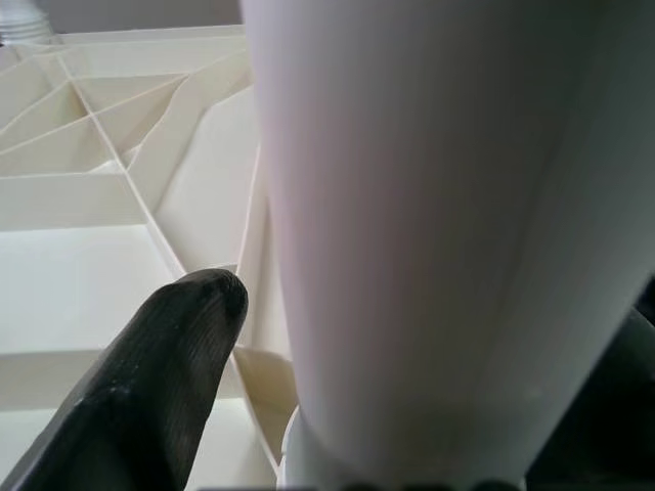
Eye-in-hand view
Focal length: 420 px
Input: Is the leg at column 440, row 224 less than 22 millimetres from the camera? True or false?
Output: False
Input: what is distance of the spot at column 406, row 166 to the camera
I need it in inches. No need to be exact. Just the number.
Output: 2
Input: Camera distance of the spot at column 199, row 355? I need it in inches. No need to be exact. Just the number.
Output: 3
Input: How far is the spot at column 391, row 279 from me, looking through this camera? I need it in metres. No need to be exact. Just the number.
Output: 0.05
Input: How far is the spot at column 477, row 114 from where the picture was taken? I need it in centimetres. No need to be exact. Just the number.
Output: 4
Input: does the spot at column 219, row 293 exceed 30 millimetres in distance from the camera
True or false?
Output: True
